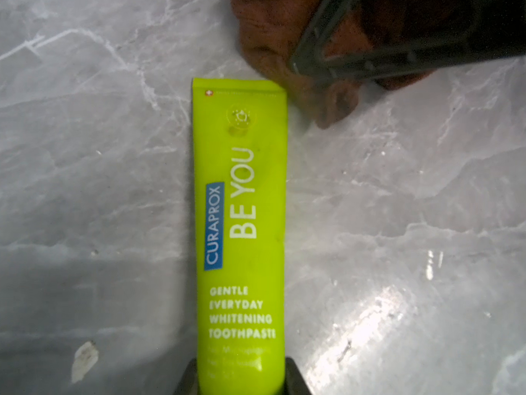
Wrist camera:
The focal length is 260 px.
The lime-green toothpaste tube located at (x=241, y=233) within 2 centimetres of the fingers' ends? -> No
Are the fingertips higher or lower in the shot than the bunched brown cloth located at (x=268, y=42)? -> Lower
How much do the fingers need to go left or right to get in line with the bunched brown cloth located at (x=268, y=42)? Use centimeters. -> Right by 0.9 centimetres
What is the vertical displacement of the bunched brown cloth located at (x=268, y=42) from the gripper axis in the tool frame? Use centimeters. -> Up by 10.4 centimetres
